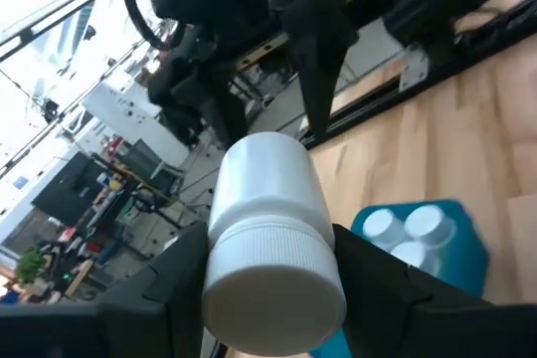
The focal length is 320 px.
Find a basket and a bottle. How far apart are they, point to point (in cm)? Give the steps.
Basket: pixel (435, 253), depth ≈ 29.4 cm
Bottle: pixel (268, 200), depth ≈ 8.9 cm
Difference in the image plane ≈ 18.3 cm
Depth difference = 29.4 − 8.9 = 20.5 cm
Total distance = √(difference in the image plane² + depth difference²) = √(18.3² + 20.5²) = 27.5 cm
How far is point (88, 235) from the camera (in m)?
2.212
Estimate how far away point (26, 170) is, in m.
3.234
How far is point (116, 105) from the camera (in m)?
3.477
